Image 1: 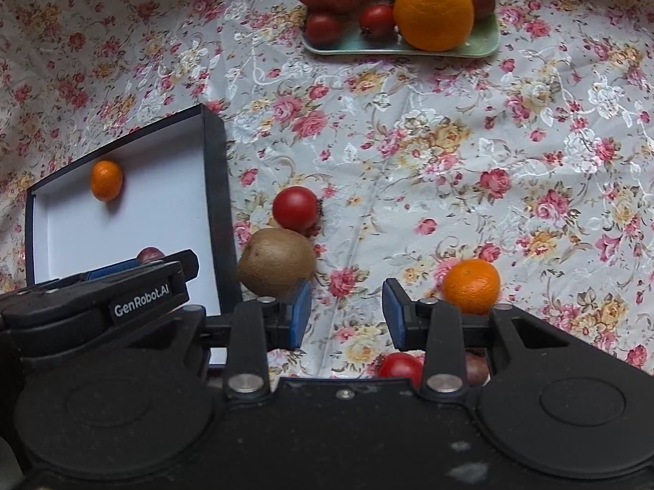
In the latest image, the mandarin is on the right.
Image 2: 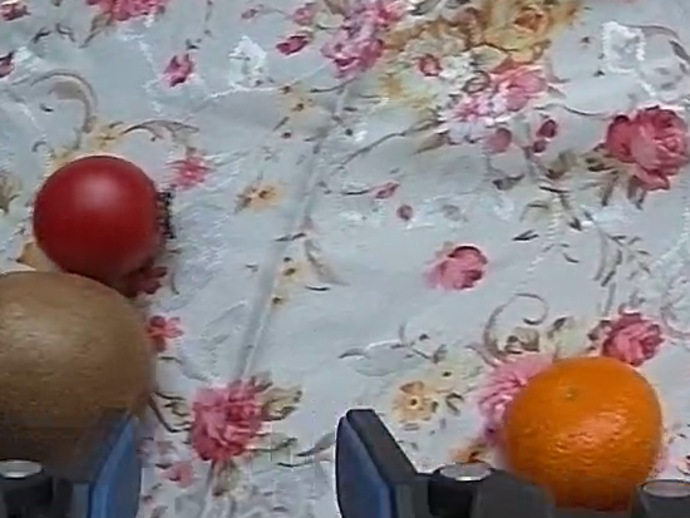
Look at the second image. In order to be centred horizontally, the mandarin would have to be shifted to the left.
